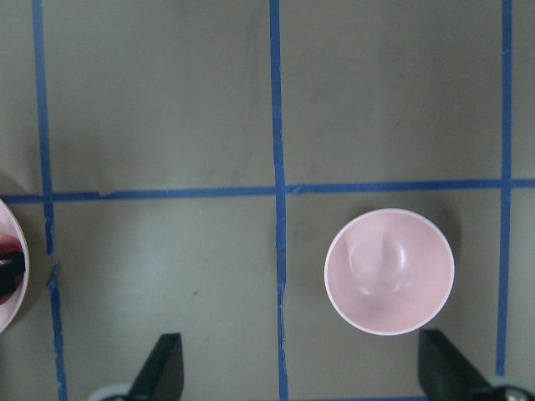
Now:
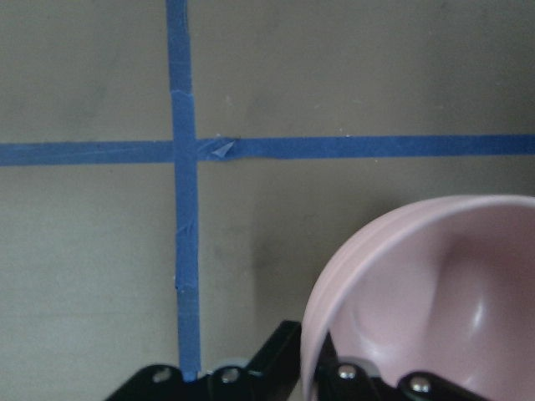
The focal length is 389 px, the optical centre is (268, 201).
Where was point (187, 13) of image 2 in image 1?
[281, 131]
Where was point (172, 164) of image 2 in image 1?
[275, 196]
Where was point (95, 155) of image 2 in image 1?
[243, 193]
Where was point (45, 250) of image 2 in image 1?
[222, 232]
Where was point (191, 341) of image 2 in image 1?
[283, 272]
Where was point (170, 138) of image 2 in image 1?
[274, 185]
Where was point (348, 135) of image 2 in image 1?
[352, 182]
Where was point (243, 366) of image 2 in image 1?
on the gripper
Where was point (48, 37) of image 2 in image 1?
[223, 143]
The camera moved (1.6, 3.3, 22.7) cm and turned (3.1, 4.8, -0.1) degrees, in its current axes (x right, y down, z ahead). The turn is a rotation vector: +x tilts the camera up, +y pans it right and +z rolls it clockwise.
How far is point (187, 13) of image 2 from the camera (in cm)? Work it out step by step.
Match in image 1: (281, 131)
Lens distortion: small
Corrected for the turn = (281, 131) rotated by (-3.1, -4.8, 0.1) degrees = (249, 153)
Shift in y = 153 - 13 = 140 px
Pixels from centre = 153 - 201 = -48 px
Depth = (focal length × move down - pixels from centre × move ahead) / shift = (389 × 3.3 - (-48) × 22.7) / 140 = (1283.7 - (-1089.6)) / 140 = 2373.3 / 140 = 17.0 cm
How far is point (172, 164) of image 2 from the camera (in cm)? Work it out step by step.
Match in image 1: (275, 196)
Lens distortion: small
Corrected for the turn = (275, 196) rotated by (-3.1, -4.8, 0.1) degrees = (242, 217)
Shift in x = 242 - 172 = 70 px
Pixels from centre = 242 - 268 = -26 px
Depth = (focal length × move right - pixels from centre × move ahead) / shift = (389 × 1.6 - (-26) × 22.7) / 70 = (622.4 - (-590.2)) / 70 = 1212.6 / 70 = 17.3 cm
